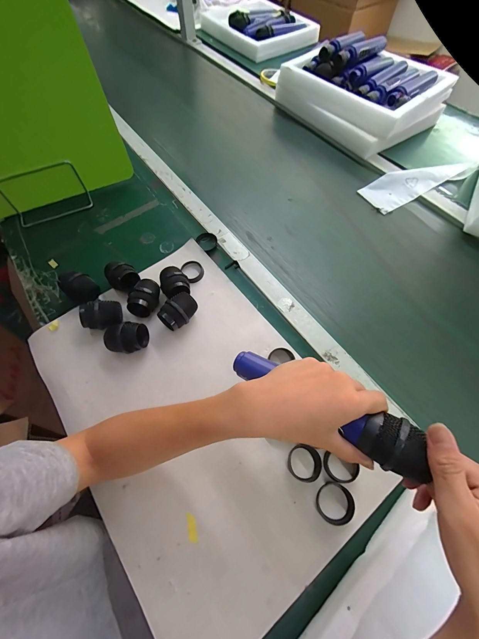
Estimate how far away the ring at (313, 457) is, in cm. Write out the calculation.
Endpoints: (304, 444), (304, 482)
Real size ≈ 5.1 cm
Size in pixels = 482 - 444 = 38 px
Focal length ≈ 270 px
Depth = focal length · real size / size in pixels = 270 · 5.1 / 38 = 36.2 cm
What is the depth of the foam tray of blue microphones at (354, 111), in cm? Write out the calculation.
Endpoints: (280, 66), (438, 119)
Real size ≈ 44.0 cm
Size in pixels = √((438 - 280)² + (119 - 66)²) = 167 px
Depth = focal length · real size / size in pixels = 270 · 44.0 / 167 = 71.1 cm
